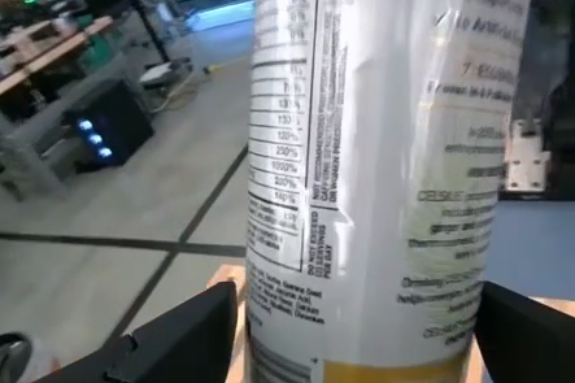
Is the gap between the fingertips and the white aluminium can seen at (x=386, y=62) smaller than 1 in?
No.

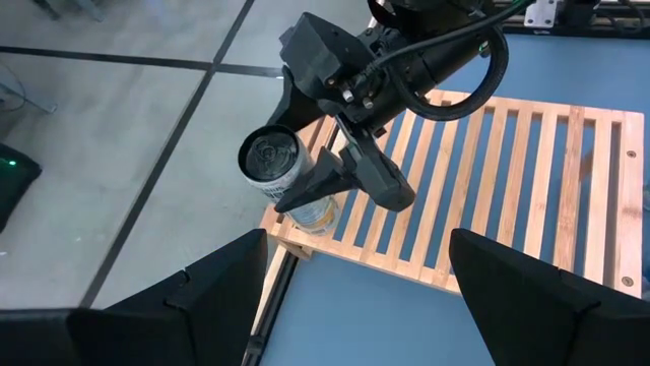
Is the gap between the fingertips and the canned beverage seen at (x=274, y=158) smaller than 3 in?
No.

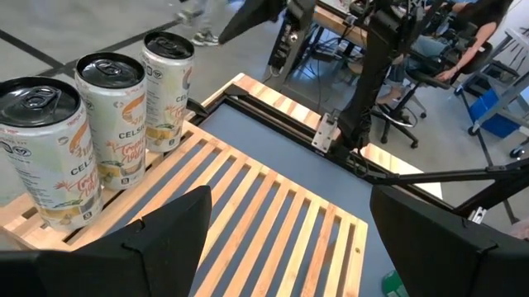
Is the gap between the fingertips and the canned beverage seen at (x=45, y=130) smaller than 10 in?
Yes.

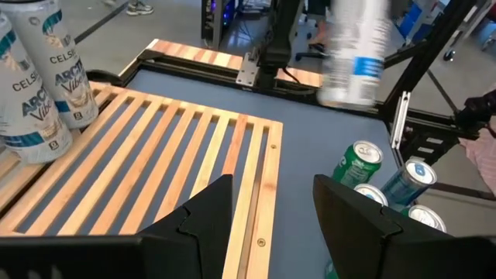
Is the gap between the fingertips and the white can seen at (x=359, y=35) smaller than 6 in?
No.

